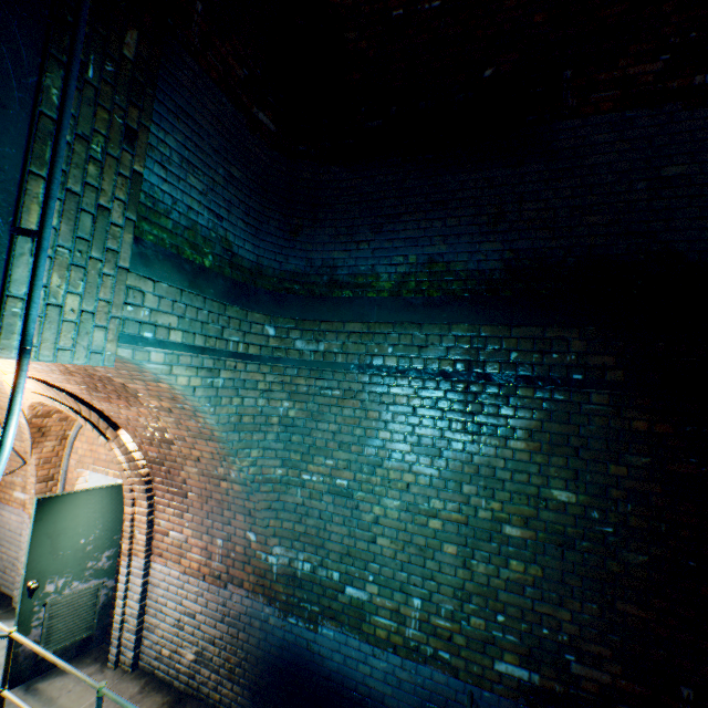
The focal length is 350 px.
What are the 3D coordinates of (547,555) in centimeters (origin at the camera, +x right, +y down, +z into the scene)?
(162, 170, 297)

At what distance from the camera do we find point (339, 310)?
3.93 m

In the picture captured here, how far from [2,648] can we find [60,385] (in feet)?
11.8

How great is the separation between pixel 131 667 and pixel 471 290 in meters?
6.01

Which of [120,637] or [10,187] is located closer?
[10,187]

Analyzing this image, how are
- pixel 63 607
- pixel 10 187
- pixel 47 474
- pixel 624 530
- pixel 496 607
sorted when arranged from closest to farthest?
pixel 10 187 < pixel 624 530 < pixel 496 607 < pixel 63 607 < pixel 47 474

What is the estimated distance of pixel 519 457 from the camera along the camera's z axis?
3.13m

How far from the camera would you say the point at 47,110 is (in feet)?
6.53

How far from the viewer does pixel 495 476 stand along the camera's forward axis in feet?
10.5

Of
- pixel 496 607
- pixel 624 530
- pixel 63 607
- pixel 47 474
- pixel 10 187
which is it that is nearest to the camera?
pixel 10 187

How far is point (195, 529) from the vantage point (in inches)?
168

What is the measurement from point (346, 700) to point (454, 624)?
4.56ft

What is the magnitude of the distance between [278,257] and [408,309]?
161 centimetres

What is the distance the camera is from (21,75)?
4.92 ft

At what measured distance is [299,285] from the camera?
4.07 meters

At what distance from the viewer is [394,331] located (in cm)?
369

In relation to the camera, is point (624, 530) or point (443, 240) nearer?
point (624, 530)

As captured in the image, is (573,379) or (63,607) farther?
(63,607)

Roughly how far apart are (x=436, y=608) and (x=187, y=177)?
4.43m

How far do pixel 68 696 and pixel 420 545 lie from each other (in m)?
4.39

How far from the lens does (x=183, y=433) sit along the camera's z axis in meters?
3.88

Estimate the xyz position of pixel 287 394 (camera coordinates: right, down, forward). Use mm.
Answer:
(-752, 454, 3977)

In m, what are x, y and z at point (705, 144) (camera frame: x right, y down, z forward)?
(2.85, -1.70, 2.87)
